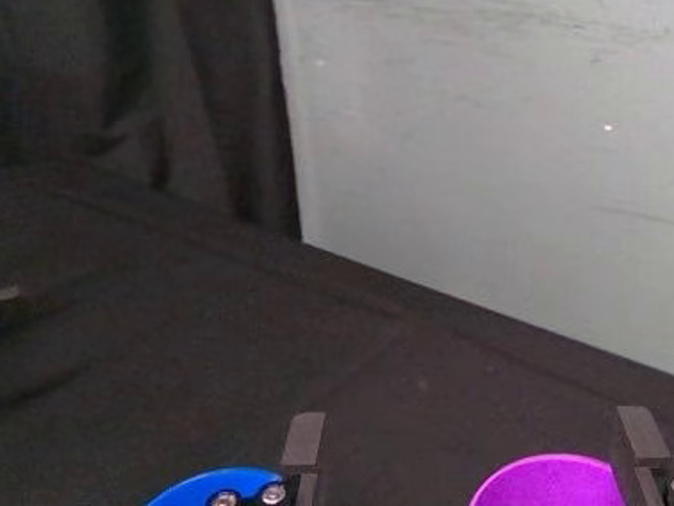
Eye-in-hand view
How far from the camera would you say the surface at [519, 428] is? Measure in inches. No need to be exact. I'd say 15 in.
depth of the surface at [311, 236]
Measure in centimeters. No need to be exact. Somewhere near 107 cm.
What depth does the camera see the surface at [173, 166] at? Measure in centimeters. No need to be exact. It's about 96 cm away.
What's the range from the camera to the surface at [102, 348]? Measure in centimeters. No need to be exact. I'd say 50 cm.
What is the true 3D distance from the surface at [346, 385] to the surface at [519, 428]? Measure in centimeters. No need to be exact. It's about 11 cm.
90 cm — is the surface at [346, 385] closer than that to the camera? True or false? true
